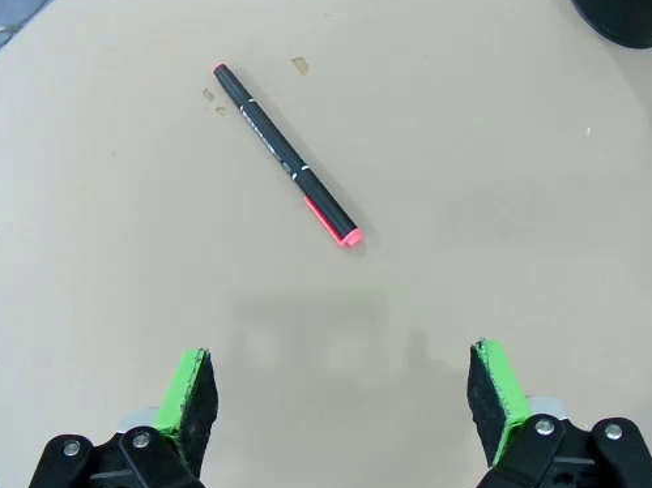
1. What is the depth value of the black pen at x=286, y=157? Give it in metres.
0.250 metres.
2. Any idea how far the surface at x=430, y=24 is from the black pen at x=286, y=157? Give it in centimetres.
Around 11.7 centimetres, point to point.
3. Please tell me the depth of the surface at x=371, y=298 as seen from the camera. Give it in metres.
I'd estimate 0.245 metres.
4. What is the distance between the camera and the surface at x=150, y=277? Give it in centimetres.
Its depth is about 26.5 centimetres.
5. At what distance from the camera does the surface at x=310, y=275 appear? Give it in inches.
That's 9.9 inches.
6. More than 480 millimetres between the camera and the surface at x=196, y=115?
no
